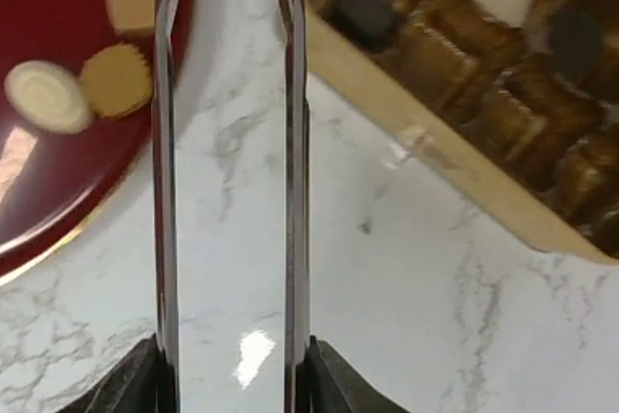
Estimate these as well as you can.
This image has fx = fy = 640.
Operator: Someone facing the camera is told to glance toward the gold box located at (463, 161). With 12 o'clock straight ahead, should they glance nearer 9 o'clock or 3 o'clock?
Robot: 9 o'clock
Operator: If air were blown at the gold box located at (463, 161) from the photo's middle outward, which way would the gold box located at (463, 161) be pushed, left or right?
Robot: right
